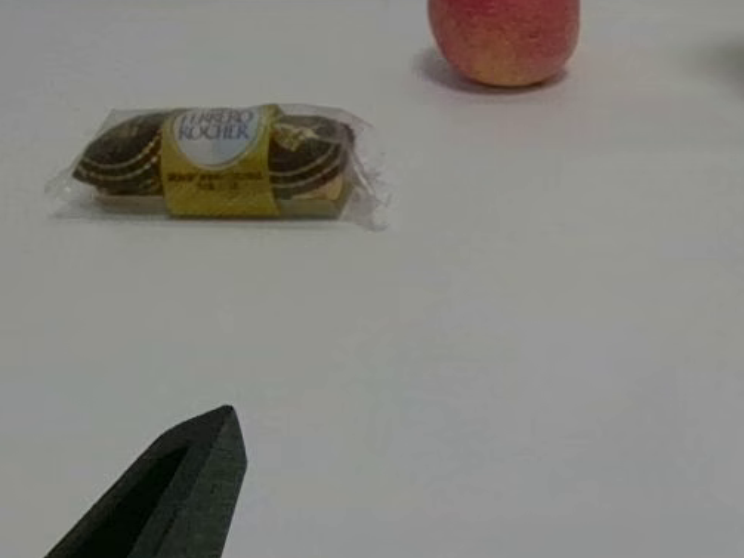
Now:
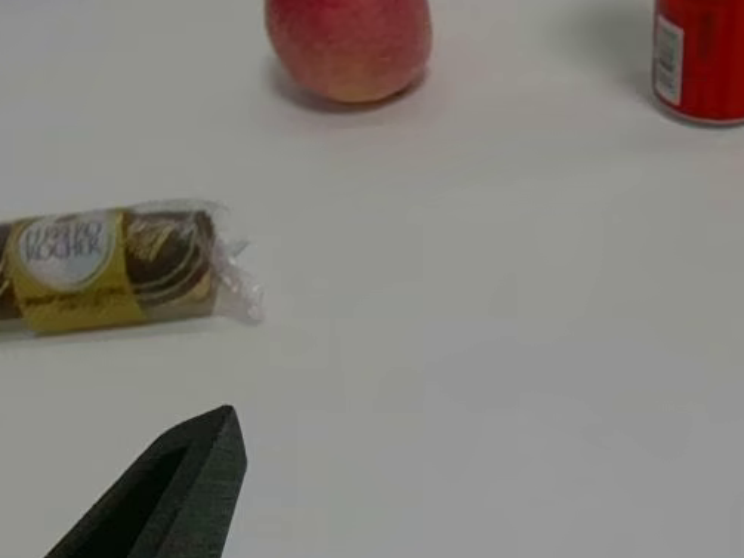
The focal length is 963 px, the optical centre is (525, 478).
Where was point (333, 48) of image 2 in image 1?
[487, 21]
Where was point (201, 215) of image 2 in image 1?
[346, 126]
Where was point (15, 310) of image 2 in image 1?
[157, 185]
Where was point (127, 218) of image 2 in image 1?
[278, 112]
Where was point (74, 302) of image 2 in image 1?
[213, 183]
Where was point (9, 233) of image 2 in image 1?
[167, 116]
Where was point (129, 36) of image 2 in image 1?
[300, 28]
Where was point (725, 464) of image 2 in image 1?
out of view
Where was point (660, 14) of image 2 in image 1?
out of view
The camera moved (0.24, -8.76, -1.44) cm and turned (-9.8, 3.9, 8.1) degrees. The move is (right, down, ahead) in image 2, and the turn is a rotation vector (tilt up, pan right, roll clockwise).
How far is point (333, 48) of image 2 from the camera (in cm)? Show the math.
Same point in image 1: (487, 21)
Lens distortion: small
With the camera's turn undone = (487, 21) rotated by (9.8, -3.9, -8.1) degrees = (330, -189)
Shift in y = -189 - 48 = -237 px
Pixels from centre = -189 - 478 = -667 px
Depth = (focal length * move down - pixels from centre * move ahead) / shift = (963 * (-8.76) - (-667) * (-1.44)) / (-237) = (-8435.88 - 960.48) / (-237) = -9396.36 / (-237) = 39.6 cm
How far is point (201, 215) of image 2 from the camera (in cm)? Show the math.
Same point in image 1: (346, 126)
Lens distortion: small
With the camera's turn undone = (346, 126) rotated by (9.8, -3.9, -8.1) degrees = (194, -45)
Shift in y = -45 - 215 = -260 px
Pixels from centre = -45 - 478 = -523 px
Depth = (focal length * move down - pixels from centre * move ahead) / shift = (963 * (-8.76) - (-523) * (-1.44)) / (-260) = (-8435.88 - 753.12) / (-260) = -9189 / (-260) = 35.3 cm
